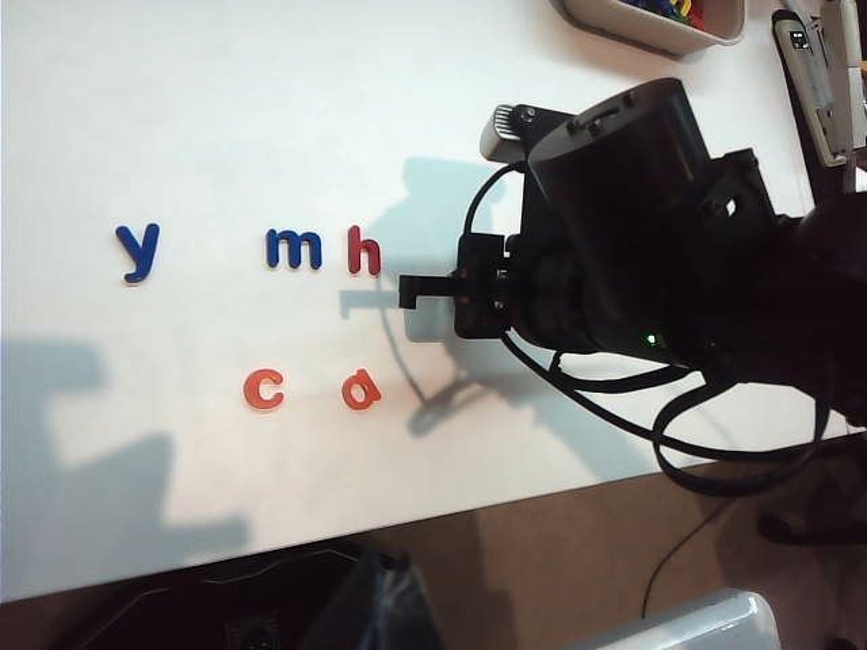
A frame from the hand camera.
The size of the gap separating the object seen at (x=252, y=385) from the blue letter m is 64 millimetres.
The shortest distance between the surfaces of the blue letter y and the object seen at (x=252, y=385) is 80 millimetres.
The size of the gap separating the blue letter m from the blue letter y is 60 millimetres.
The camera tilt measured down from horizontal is 64 deg.
